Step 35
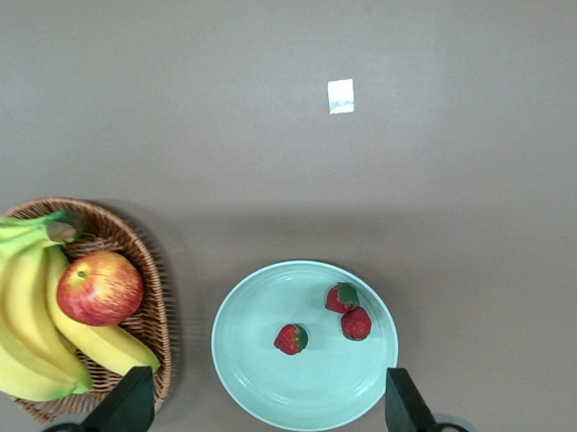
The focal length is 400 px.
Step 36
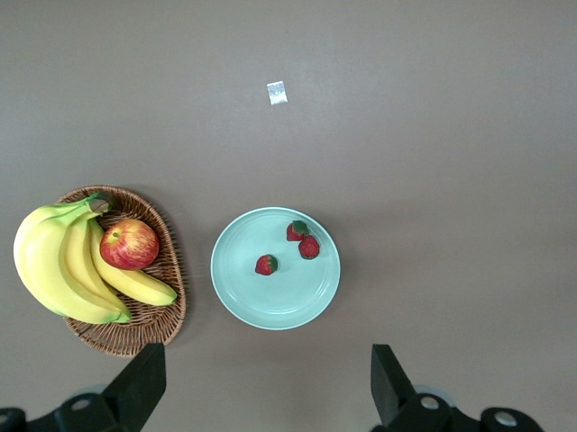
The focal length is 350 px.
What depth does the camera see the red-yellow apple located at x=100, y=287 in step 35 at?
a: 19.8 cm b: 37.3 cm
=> b
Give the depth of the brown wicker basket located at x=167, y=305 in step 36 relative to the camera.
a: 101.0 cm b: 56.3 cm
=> b
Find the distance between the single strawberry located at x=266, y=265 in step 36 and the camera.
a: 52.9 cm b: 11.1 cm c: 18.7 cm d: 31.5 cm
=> a
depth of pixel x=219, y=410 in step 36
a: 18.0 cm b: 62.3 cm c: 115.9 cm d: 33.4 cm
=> b
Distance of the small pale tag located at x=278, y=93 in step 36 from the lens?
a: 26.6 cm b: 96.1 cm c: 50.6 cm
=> c
